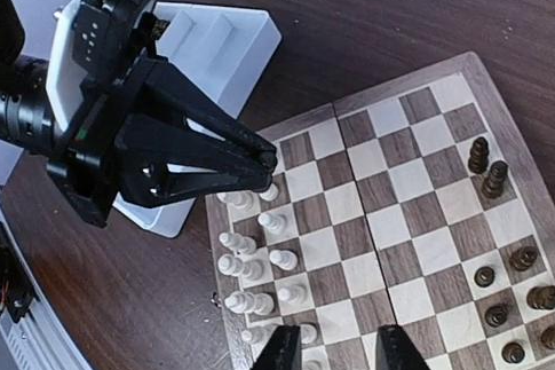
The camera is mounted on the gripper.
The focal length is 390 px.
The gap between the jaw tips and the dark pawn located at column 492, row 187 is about 21 cm.
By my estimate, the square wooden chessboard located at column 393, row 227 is 29 cm from the camera.
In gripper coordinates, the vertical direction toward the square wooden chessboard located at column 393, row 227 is down.
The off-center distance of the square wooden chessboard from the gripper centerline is 5 cm right.
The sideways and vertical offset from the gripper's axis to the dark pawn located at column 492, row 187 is 12 cm right and 6 cm down.
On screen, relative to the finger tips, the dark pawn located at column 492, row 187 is higher.
